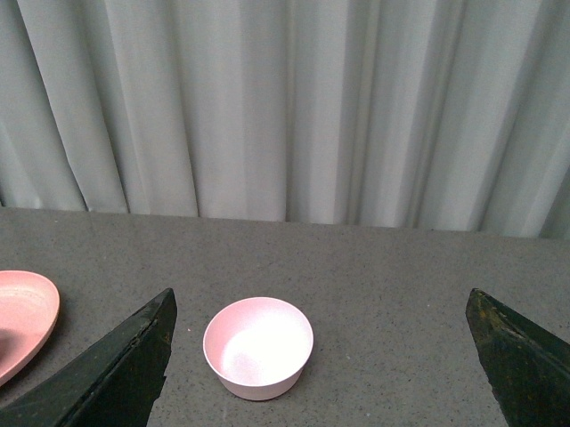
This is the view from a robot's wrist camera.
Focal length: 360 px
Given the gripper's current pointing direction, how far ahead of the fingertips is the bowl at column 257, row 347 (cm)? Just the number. 22.0
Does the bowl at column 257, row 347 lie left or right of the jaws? left
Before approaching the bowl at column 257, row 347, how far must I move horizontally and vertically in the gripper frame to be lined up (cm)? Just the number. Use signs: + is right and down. [-4.3, 28.5]
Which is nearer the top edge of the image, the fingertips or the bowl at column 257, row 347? the fingertips
